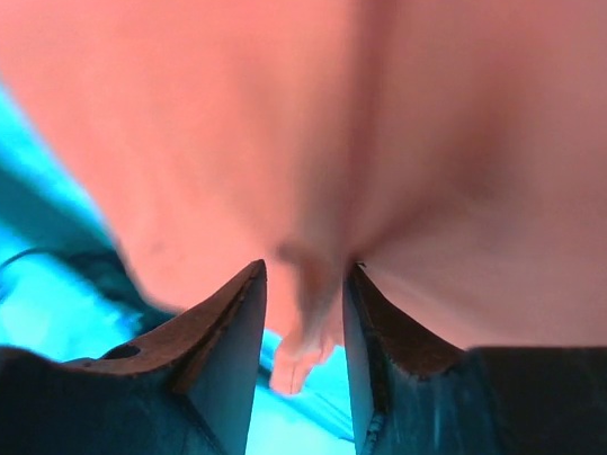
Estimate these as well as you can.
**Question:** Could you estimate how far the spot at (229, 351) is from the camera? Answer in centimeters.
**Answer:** 10.0 cm.

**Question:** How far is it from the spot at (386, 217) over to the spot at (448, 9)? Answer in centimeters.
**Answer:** 6.4 cm.

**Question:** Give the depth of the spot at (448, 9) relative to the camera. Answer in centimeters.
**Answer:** 8.2 cm.

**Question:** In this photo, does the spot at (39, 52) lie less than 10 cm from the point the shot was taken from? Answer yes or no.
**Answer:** No.

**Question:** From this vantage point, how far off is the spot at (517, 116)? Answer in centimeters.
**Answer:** 9.3 cm.

